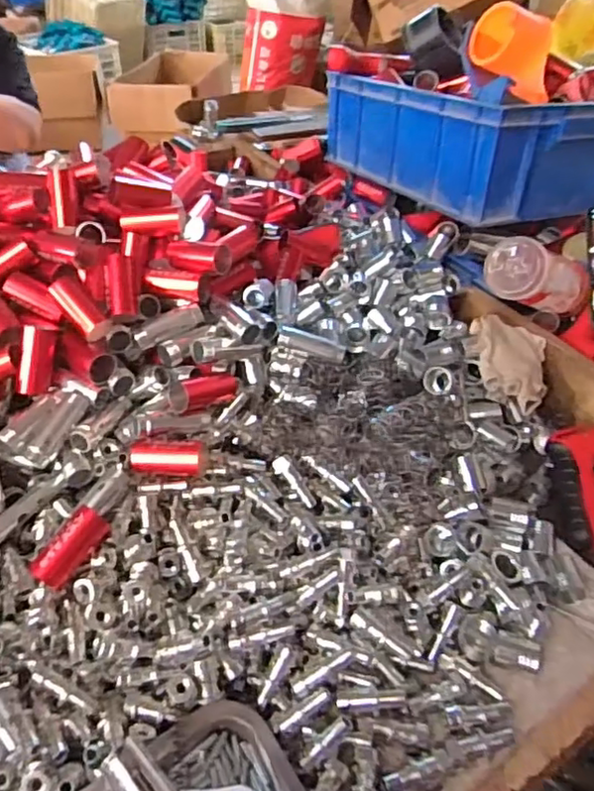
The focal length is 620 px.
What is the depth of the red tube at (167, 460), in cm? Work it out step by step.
Opposite edges: (128, 460), (205, 460)
Real span ~ 6.6 cm
Span in pixels = 205 - 128 = 77 px
Depth = focal length * real span / span in pixels = 620 * 6.6 / 77 = 53.1 cm
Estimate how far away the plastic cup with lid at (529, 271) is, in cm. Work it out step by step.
Opposite edges: (484, 259), (588, 290)
Real span ~ 12.2 cm
Span in pixels = sqrt((588 - 484)**2 + (290 - 259)**2) = 109 px
Depth = focal length * real span / span in pixels = 620 * 12.2 / 109 = 69.4 cm
